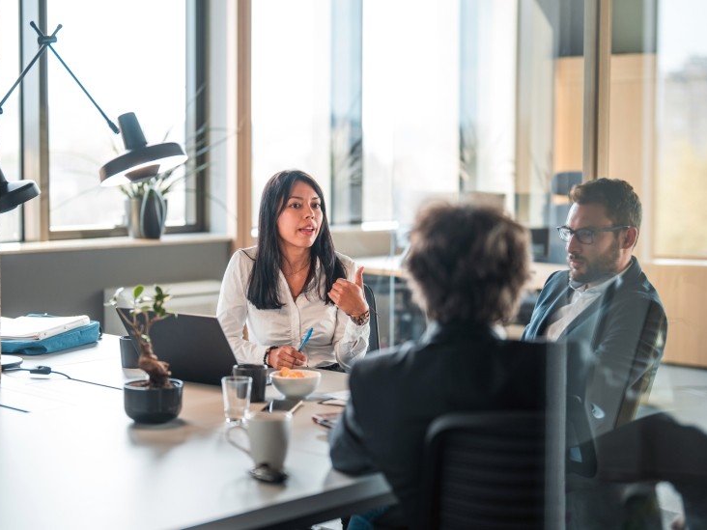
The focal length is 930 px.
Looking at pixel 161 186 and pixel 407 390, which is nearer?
pixel 407 390

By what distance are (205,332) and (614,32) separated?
1137mm

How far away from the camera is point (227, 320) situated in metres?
2.94

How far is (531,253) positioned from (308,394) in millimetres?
711

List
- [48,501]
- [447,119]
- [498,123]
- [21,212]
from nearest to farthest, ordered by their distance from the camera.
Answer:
[48,501], [498,123], [447,119], [21,212]

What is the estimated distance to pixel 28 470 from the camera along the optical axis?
162 cm

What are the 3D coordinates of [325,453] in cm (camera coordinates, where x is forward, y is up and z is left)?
(172, -35, 5)

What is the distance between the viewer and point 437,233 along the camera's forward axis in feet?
5.14

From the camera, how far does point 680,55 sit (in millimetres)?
1560

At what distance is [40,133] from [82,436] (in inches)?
116

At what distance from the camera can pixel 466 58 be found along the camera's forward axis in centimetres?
243

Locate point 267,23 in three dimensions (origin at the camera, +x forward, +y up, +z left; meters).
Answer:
(5.06, 1.31, 0.47)

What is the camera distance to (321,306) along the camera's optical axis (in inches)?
115

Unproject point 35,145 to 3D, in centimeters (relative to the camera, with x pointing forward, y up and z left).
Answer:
(444, 57, 152)

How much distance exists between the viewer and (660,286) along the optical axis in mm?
1571

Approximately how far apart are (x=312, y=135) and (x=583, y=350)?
136 inches

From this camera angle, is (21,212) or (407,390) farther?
(21,212)

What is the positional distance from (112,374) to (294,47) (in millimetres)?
2897

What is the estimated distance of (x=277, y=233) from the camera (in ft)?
9.85

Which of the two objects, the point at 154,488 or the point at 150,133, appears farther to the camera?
the point at 150,133

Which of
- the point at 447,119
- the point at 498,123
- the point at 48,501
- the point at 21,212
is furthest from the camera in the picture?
the point at 21,212

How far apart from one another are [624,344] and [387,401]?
0.44m

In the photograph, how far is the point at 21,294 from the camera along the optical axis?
4.18 metres
